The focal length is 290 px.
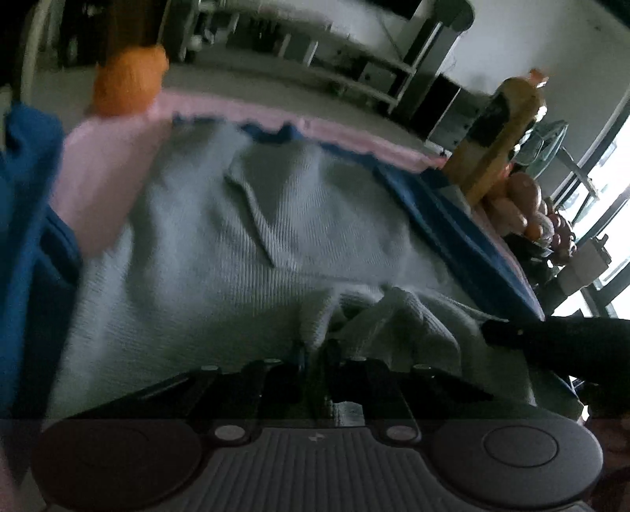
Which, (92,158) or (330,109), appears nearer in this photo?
(92,158)

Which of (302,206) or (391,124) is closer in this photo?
(302,206)

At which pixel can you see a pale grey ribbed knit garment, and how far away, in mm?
(244, 236), 225 mm

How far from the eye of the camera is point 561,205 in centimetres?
193.9

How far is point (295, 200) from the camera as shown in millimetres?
270

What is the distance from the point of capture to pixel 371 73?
1748 mm

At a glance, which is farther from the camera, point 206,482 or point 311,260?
point 311,260

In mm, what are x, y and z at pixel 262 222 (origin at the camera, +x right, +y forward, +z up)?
(-45, 238, 46)

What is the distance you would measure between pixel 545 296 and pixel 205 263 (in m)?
0.69

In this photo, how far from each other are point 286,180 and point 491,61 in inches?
109.79

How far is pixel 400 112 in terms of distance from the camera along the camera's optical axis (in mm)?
2001

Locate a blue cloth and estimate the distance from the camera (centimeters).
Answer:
(465,232), 34.3 centimeters

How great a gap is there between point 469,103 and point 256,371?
2413 mm

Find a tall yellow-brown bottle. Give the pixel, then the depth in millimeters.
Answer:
(500, 130), 328 millimeters

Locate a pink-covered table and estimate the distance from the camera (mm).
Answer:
[339, 134], 426 mm

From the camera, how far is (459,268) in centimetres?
30.4

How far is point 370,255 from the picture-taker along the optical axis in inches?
10.59

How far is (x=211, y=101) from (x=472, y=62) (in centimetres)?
255.6

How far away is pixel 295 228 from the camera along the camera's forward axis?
24.9cm

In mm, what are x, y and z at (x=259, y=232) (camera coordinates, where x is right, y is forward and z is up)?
(-46, 230, 36)

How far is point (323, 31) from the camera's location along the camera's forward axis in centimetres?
146.1
